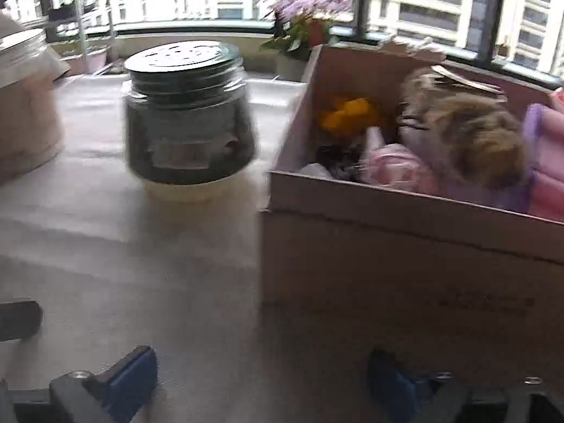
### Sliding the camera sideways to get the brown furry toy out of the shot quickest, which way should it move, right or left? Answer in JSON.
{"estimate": "left"}

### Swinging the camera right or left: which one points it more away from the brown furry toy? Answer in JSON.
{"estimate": "left"}

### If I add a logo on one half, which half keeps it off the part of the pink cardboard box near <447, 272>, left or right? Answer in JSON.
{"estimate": "left"}

